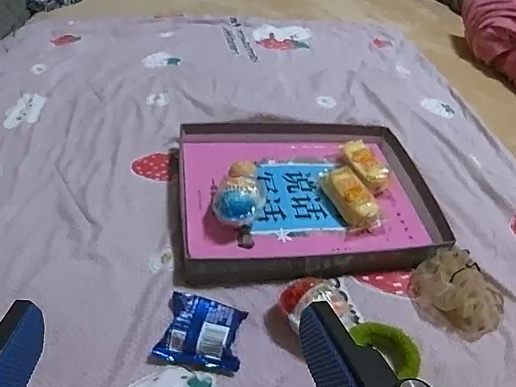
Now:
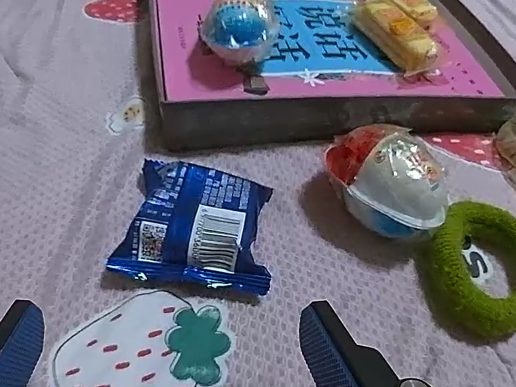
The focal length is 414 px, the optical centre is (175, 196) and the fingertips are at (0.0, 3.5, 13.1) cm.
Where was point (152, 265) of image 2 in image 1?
[176, 353]
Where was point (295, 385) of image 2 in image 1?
out of view
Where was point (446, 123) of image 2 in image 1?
[377, 264]
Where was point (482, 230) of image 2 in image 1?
[379, 340]
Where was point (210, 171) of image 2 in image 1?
[211, 302]
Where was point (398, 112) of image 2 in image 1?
[340, 260]
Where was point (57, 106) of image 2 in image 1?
[118, 249]
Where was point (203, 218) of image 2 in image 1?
[205, 329]
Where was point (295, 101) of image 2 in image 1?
[268, 259]
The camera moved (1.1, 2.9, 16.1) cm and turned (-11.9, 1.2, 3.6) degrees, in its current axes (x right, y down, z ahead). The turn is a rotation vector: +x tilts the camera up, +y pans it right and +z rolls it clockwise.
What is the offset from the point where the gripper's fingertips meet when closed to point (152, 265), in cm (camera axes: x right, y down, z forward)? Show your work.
In image 1: (176, 353)
Lens distortion: too large to triangulate
Depth by eye: about 18.1 cm
Right of the camera = (x - centre x) * depth / focal length = (152 - 175) * 18.1 / 414 = -1.0 cm
Down from the camera = (y - centre y) * depth / focal length = (265 - 196) * 18.1 / 414 = 3.0 cm
From the fingertips = (right, down, depth) - fingertips = (-1.0, 3.0, 18.1) - (0.0, 3.5, 13.1) = (-1.0, -0.5, 5.0) cm
Between the fingers? no
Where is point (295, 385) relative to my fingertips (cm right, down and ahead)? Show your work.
In image 1: out of view, so can't triangulate
Depth by eye: about 15.3 cm
Right of the camera: about 5.0 cm
Down from the camera: about 7.8 cm
From the fingertips = (right, down, depth) - fingertips = (5.0, 7.8, 15.3) - (0.0, 3.5, 13.1) = (5.0, 4.3, 2.2) cm
Between the fingers? no
